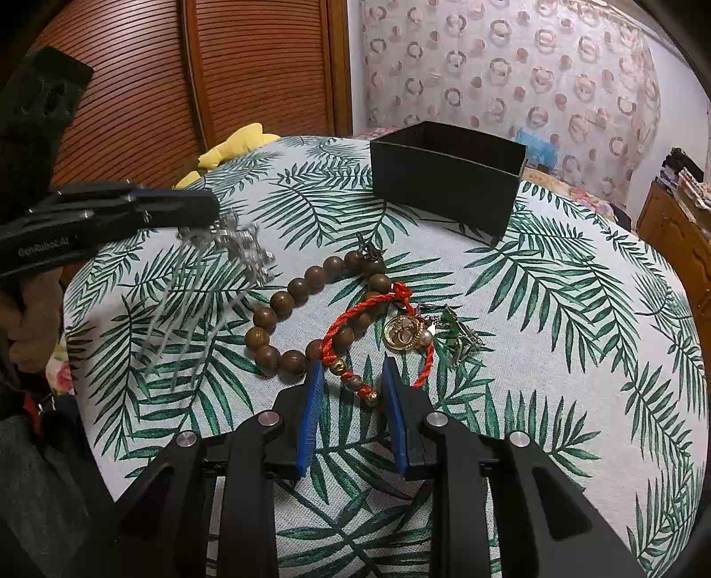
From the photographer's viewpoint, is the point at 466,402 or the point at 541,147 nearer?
the point at 466,402

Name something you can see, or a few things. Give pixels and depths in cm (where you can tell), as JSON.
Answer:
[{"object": "red cord bracelet", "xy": [340, 322]}, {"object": "comb", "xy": [232, 252], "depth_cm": 14.2}, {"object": "green charm", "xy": [457, 330], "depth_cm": 13.9}, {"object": "gold pendant", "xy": [401, 333], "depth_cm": 14.2}, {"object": "wooden bead bracelet", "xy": [307, 284]}]

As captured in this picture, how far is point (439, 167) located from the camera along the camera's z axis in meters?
0.19

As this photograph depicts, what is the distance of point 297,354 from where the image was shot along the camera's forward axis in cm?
12.9

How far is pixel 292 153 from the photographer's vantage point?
36.9cm

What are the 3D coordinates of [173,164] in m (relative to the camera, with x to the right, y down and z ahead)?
(-0.629, -0.474, 0.716)

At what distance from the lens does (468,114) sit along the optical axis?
1.54 meters

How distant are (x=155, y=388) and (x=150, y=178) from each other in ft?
2.99

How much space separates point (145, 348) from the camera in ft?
0.48

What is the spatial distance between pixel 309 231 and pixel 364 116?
238.7 cm

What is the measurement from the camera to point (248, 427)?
0.231 ft

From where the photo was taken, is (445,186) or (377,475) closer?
(377,475)

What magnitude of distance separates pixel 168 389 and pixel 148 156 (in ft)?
3.02

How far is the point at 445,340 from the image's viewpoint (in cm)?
14.0

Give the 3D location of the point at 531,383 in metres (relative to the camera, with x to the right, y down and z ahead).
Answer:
(0.093, 0.043, 0.117)

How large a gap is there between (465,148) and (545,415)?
283mm

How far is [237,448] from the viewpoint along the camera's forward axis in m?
0.06
